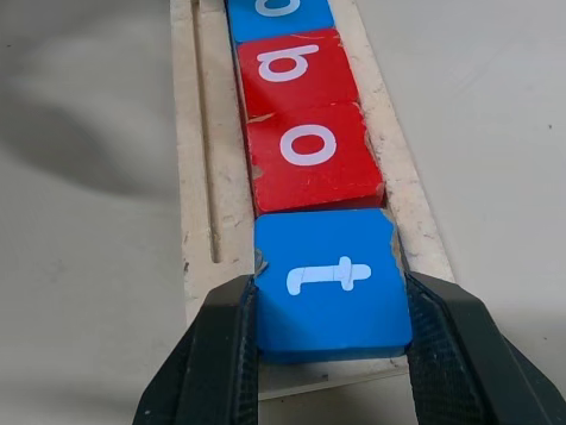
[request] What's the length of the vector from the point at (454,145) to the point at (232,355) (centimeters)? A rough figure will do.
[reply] 9cm
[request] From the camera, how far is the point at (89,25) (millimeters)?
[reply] 169mm
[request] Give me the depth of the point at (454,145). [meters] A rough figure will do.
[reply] 0.13m
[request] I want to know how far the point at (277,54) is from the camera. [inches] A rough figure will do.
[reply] 5in
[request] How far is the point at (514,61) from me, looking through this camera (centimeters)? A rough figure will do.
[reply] 14cm
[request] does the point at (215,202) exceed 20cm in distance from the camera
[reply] Nope
